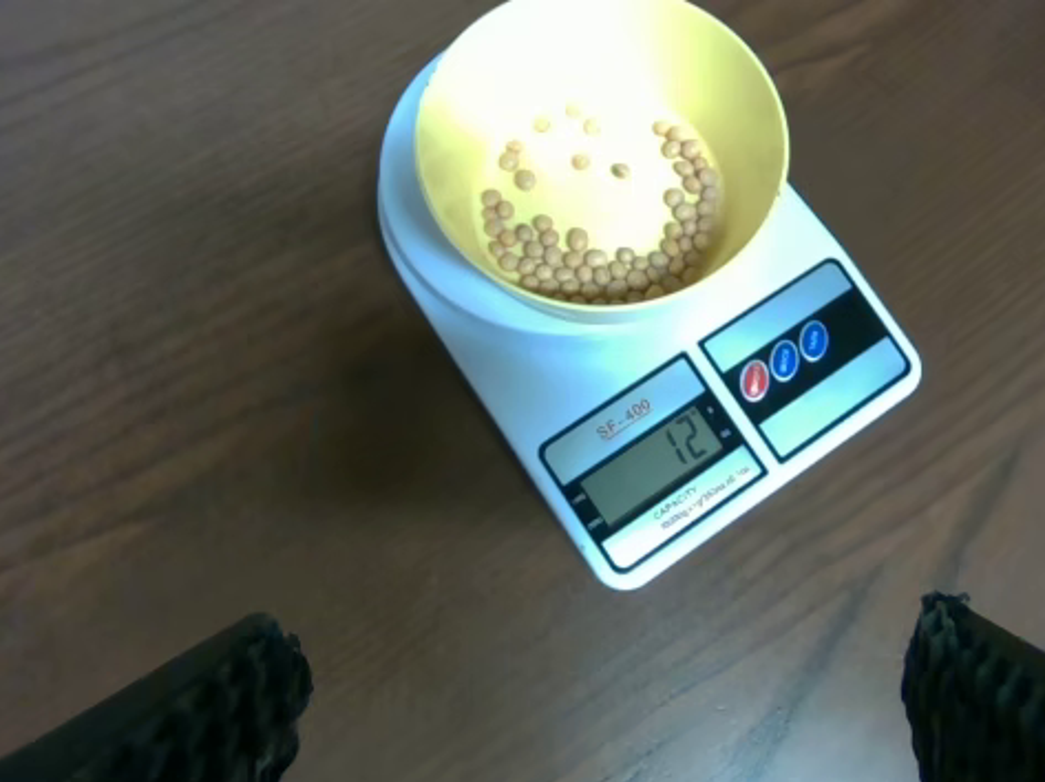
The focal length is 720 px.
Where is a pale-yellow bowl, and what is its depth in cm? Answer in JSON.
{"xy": [637, 62], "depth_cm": 26.6}
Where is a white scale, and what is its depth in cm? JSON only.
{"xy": [668, 416], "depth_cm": 26.8}
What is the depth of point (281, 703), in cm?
9.3
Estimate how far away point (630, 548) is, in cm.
25.8
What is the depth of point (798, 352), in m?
0.28
